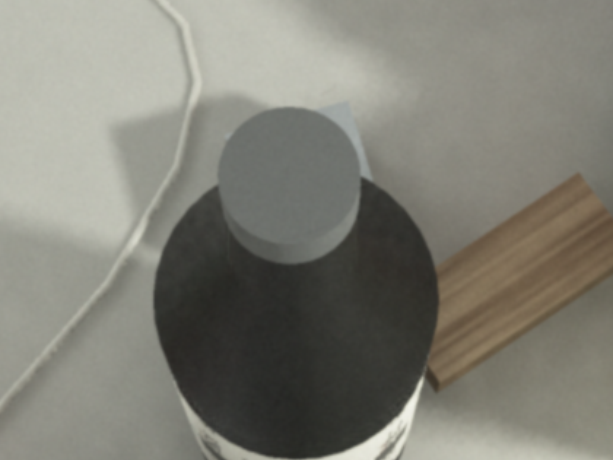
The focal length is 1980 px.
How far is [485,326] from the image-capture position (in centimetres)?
68.8

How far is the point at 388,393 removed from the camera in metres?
0.513

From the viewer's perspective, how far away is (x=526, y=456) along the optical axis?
70.0cm

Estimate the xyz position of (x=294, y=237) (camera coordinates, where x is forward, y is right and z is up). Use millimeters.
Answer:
(410, -3, -2)

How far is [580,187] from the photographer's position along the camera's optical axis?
0.701 meters

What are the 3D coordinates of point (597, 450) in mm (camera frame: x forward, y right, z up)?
(700, 103, -78)

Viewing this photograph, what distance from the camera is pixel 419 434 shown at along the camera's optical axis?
0.702m

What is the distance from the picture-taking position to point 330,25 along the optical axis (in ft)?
2.434

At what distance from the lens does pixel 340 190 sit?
0.412 meters

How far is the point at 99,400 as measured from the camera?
2.316 ft

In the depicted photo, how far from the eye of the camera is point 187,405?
1.828ft
